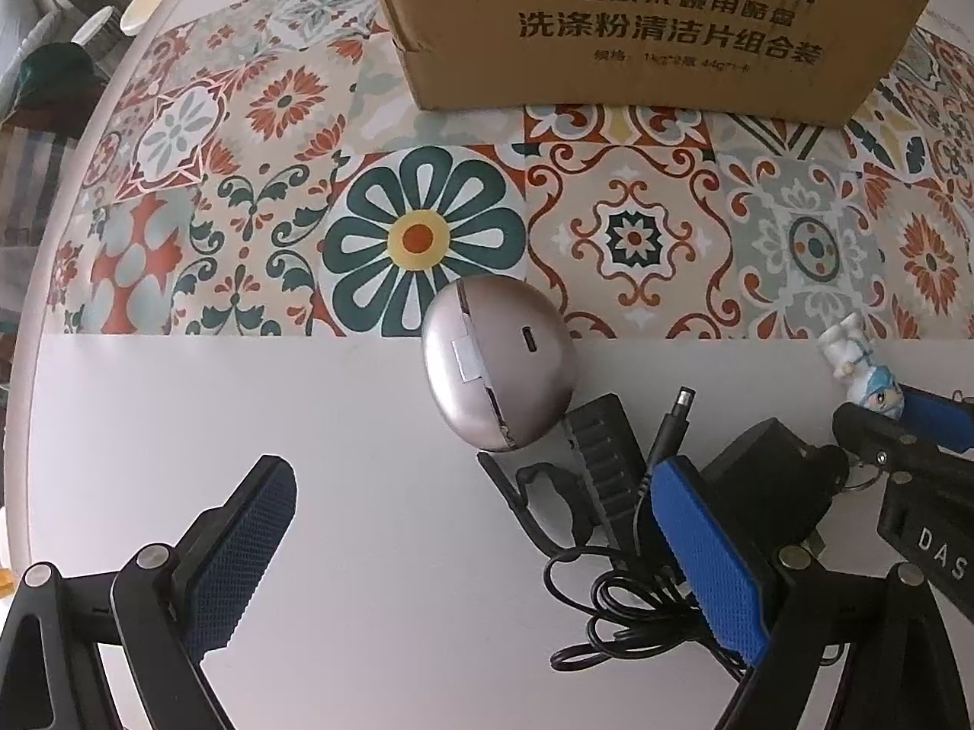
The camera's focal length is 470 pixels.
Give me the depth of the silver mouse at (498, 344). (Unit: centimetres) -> 15.1
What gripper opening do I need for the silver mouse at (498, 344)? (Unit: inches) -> 1.9
